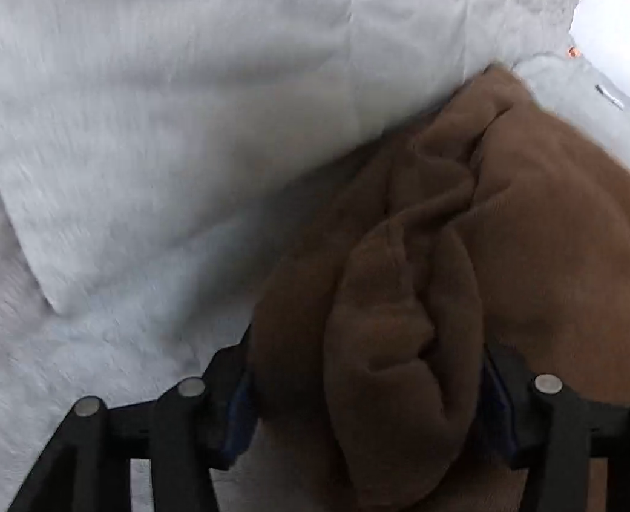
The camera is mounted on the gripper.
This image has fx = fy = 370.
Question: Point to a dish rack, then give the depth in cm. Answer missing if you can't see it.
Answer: missing

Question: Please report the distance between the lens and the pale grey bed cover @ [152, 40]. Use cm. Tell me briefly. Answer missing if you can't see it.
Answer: Looks like 8.6cm.

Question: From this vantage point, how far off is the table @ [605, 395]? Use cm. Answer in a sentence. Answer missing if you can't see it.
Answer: missing

